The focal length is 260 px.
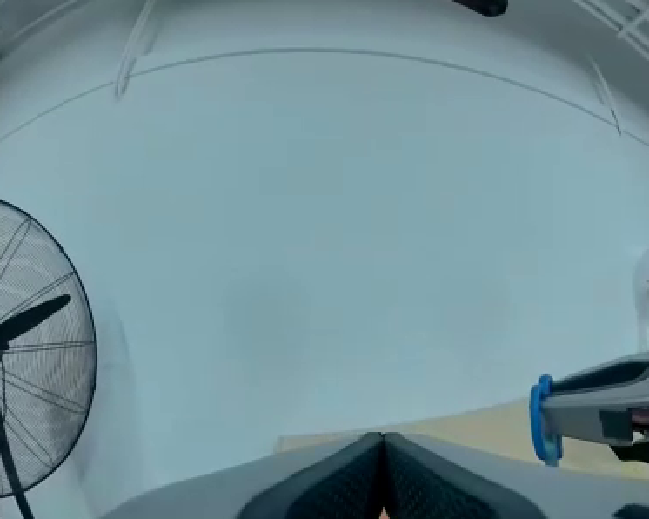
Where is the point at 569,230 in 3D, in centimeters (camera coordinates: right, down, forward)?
(96.2, -15.8, 78.7)

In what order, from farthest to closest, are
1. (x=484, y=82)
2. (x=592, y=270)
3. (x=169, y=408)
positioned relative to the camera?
1. (x=484, y=82)
2. (x=592, y=270)
3. (x=169, y=408)

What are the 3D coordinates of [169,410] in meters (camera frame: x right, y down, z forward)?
(-0.457, 0.402, 0.636)

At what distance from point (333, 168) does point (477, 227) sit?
50.0 cm

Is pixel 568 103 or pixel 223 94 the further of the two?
pixel 568 103

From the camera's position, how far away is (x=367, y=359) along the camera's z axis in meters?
0.672

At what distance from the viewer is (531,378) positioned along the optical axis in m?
0.648

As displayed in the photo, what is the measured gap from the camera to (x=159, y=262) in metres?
0.737

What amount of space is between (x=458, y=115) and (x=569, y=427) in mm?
1088

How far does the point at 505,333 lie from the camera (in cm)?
68.9

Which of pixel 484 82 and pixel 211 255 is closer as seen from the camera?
pixel 211 255

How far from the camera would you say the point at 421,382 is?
0.654 metres

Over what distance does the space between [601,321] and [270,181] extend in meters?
1.359

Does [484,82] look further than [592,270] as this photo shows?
Yes

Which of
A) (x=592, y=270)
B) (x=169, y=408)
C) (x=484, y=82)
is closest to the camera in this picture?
(x=169, y=408)

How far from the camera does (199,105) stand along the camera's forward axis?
875mm

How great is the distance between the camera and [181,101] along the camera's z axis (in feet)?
2.892

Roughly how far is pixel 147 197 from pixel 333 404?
841 millimetres

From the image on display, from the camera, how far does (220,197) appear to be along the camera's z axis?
0.785 metres

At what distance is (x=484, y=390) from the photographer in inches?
25.31

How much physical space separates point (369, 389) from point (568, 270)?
87.5 cm

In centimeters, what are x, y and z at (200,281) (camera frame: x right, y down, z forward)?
(-34.7, 5.3, 72.4)

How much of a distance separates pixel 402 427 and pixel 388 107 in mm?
1053
